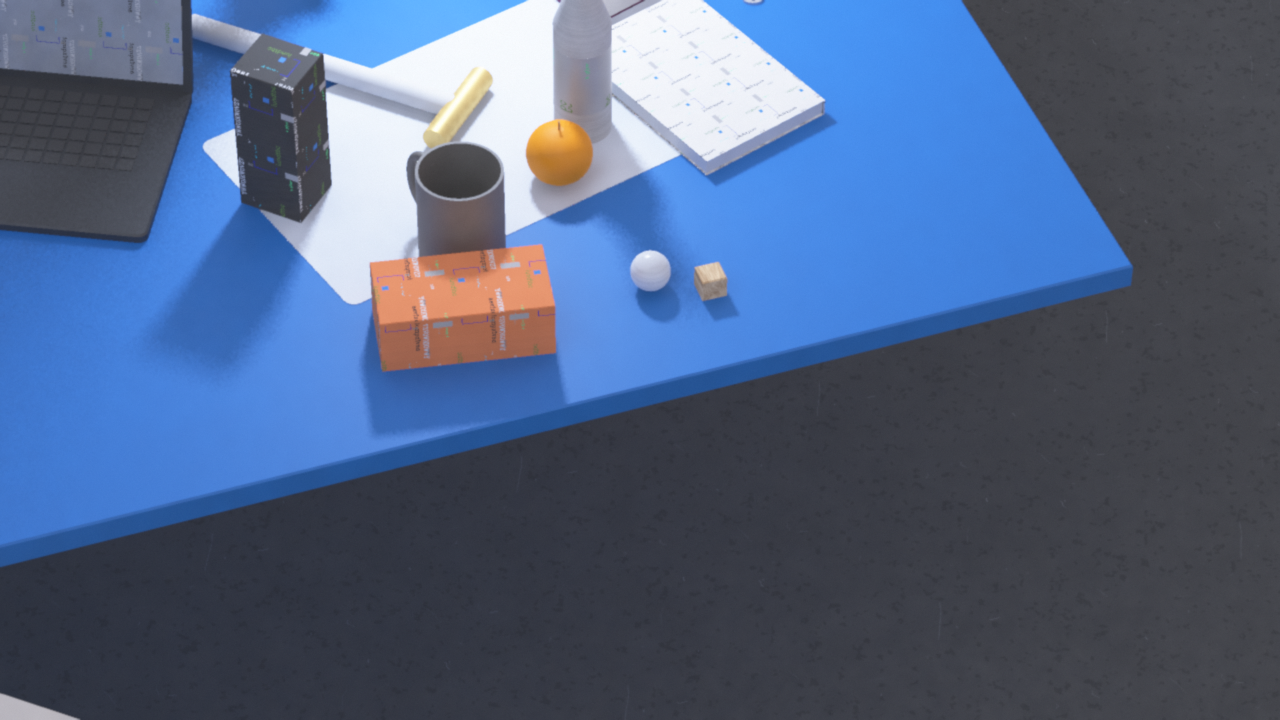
Question: Would you say the book seen at (705,83) sits under 9 m away from the camera?
(1) Yes (2) No
Answer: (1) Yes

Question: What depth would a depth sensor at the camera report for the spot at (487,323)?
(1) 18.69 m (2) 40.84 m (3) 8.55 m (4) 3.91 m
Answer: (4) 3.91 m

Question: From this vantage point, how far off is the box seen at (281,127)?
(1) 2.33 m (2) 4.00 m
Answer: (2) 4.00 m

Question: Work out how far the mug seen at (458,198) is from the camera's viewpoint.
(1) 8.91 m (2) 4.06 m
Answer: (2) 4.06 m

Question: What is the distance between the camera and the spot at (438,350)?
(1) 7.33 m (2) 3.93 m
Answer: (2) 3.93 m

Question: Estimate the camera's range to the spot at (61,530).
(1) 0.90 m (2) 1.85 m (3) 3.79 m (4) 0.44 m
Answer: (3) 3.79 m

Question: Find the distance between the spot at (415,338) and the camera.
(1) 7.94 m (2) 5.57 m (3) 2.74 m (4) 3.91 m
Answer: (4) 3.91 m

